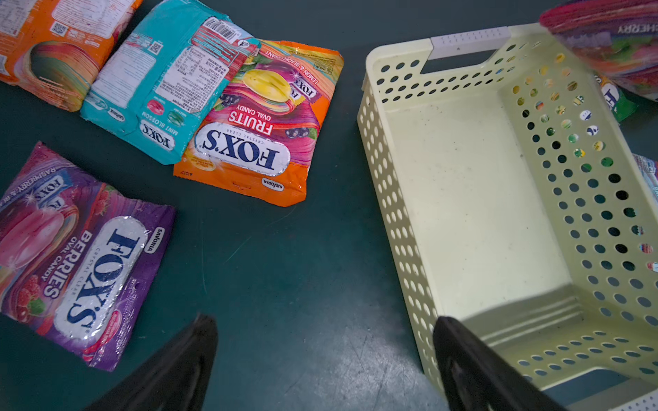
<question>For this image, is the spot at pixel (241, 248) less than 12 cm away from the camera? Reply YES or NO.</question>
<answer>NO</answer>
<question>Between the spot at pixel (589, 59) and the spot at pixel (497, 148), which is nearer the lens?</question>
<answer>spot at pixel (589, 59)</answer>
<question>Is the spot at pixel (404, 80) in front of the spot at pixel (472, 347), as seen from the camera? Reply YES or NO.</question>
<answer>NO</answer>
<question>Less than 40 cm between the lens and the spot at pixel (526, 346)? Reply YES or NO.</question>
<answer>YES</answer>
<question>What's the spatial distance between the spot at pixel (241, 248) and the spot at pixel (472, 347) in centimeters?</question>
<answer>20.8</answer>
